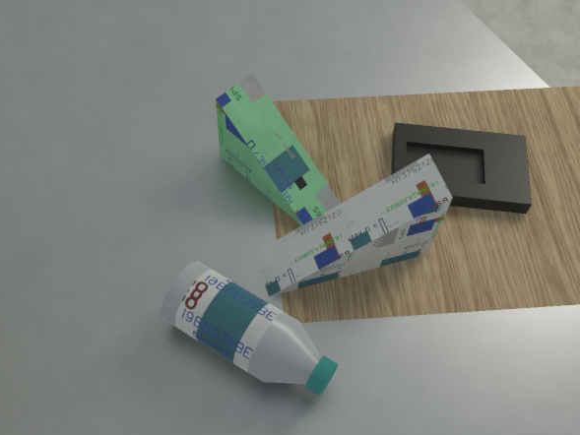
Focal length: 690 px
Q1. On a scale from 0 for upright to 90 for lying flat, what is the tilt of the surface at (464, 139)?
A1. approximately 90°

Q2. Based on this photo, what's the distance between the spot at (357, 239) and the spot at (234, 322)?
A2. approximately 13.3 cm

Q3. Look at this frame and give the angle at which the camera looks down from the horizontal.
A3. approximately 58°

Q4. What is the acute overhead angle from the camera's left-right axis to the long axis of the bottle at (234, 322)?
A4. approximately 32°

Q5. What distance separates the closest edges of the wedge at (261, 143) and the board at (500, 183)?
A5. approximately 4.9 cm

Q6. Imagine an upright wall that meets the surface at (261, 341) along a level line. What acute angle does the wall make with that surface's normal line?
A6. approximately 22°

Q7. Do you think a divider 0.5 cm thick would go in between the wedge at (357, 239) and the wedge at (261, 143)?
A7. yes

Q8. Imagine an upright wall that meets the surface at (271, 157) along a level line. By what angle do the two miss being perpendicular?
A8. approximately 34°

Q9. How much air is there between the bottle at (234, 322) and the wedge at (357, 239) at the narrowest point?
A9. approximately 2.7 cm

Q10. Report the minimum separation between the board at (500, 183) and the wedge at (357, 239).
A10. approximately 1.4 cm

